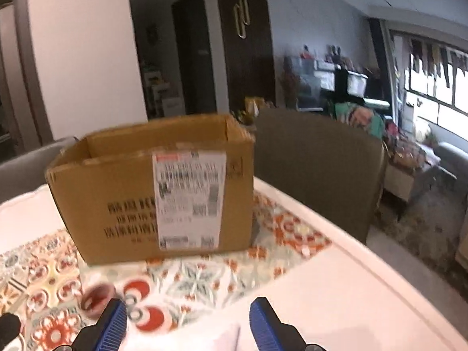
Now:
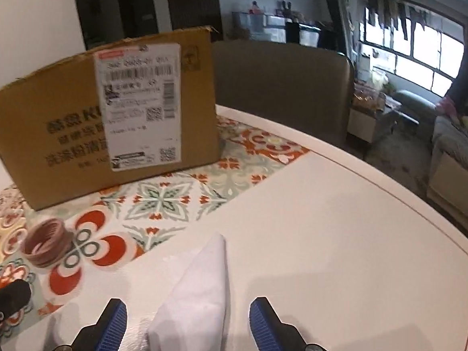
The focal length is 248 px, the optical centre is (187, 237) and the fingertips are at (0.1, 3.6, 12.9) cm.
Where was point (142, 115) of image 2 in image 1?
[189, 210]
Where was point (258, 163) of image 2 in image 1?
[283, 256]
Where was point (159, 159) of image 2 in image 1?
[200, 244]
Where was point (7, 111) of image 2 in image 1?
[73, 187]
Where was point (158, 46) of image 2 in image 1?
[207, 154]
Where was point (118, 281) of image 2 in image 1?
[154, 346]
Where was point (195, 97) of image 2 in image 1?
[235, 199]
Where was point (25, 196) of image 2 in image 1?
[81, 252]
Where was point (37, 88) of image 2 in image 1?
[102, 174]
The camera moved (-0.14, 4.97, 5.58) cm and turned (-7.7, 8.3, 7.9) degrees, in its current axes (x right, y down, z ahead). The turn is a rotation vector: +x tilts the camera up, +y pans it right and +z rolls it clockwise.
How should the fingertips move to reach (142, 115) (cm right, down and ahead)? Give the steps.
Match in image 1: (189, 210)
Lens distortion: too large to triangulate
Depth by eye ≈ 20.6 cm
Right of the camera ≈ -4.1 cm
Down from the camera ≈ -11.2 cm
From the fingertips = (right, down, depth) - fingertips = (-4.1, -11.2, 20.6) - (0.1, 3.6, 12.9) = (-4.2, -14.8, 7.7) cm
Between the fingers? no
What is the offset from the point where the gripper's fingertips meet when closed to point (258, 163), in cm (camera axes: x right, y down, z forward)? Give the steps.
Match in image 1: (283, 256)
Lens distortion: too large to triangulate
Depth by eye ≈ 26.0 cm
Right of the camera ≈ 7.9 cm
Down from the camera ≈ -8.2 cm
From the fingertips = (right, down, depth) - fingertips = (7.9, -8.2, 26.0) - (0.1, 3.6, 12.9) = (7.8, -11.8, 13.1) cm
Between the fingers? no
